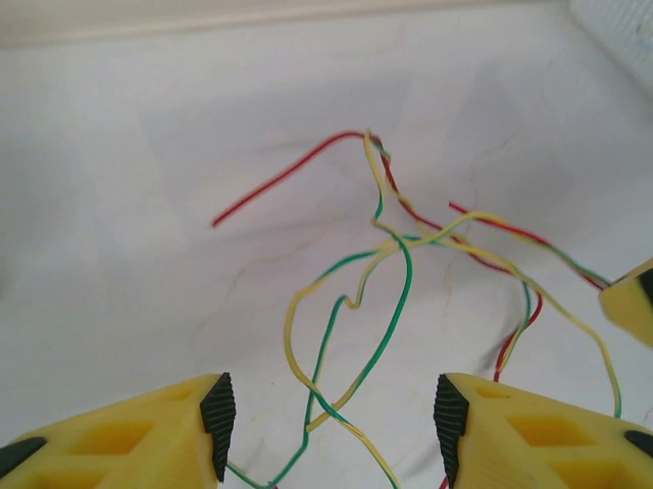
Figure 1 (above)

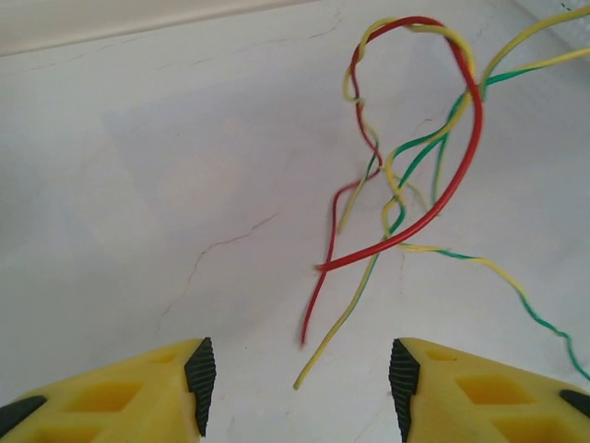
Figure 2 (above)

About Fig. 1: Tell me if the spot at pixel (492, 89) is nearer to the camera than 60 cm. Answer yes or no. Yes
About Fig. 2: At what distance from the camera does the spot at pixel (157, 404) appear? The depth at the spot at pixel (157, 404) is 6.2 cm.
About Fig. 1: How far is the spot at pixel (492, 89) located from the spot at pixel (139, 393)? The distance from the spot at pixel (492, 89) to the spot at pixel (139, 393) is 43.7 cm.
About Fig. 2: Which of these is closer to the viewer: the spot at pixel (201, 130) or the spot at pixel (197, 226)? Looking at the spot at pixel (201, 130) and the spot at pixel (197, 226), the camera sits closer to the spot at pixel (197, 226).
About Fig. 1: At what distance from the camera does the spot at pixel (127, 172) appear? The depth of the spot at pixel (127, 172) is 33.2 cm.
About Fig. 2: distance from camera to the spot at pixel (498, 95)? From the lens, the spot at pixel (498, 95) is about 39.1 cm away.
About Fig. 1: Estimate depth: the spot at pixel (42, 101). The distance between the lens and the spot at pixel (42, 101) is 36.1 cm.
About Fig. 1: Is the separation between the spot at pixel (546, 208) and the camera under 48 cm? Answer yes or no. Yes
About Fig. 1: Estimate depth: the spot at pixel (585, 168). In camera coordinates, the spot at pixel (585, 168) has a depth of 38.8 cm.
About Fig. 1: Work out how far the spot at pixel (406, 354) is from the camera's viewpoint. The estimated depth of the spot at pixel (406, 354) from the camera is 28.0 cm.
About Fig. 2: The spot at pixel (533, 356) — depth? The depth of the spot at pixel (533, 356) is 25.6 cm.
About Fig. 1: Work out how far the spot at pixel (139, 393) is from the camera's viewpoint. The spot at pixel (139, 393) is at a depth of 25.1 cm.
